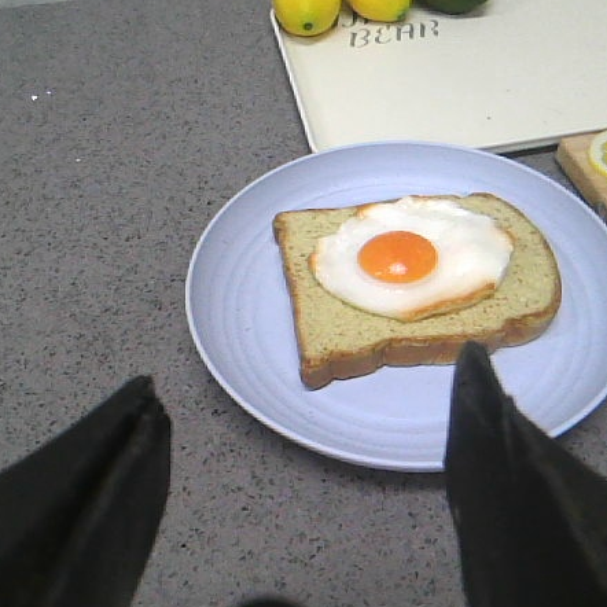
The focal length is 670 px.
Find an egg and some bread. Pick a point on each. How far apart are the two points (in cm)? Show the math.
Egg: at (412, 258), depth ≈ 34.2 cm
Bread: at (342, 341), depth ≈ 32.4 cm
Gap in the image plane ≈ 5.4 cm
Depth gap = 34.2 - 32.4 = 1.8 cm
Distance = sqrt(gap in the image plane^2 + depth gap^2) = sqrt(5.4^2 + 1.8^2) = 5.7 cm
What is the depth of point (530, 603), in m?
0.09
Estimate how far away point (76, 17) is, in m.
0.65
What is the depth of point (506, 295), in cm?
34.0
